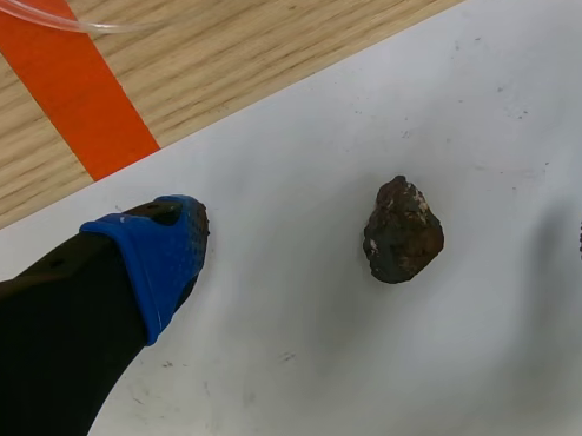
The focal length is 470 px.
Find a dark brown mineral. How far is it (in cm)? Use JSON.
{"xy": [402, 232], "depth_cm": 11.3}
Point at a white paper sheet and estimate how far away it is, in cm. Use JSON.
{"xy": [328, 397], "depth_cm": 15.7}
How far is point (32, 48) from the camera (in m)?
0.107
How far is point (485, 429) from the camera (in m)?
0.169
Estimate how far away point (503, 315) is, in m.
0.150
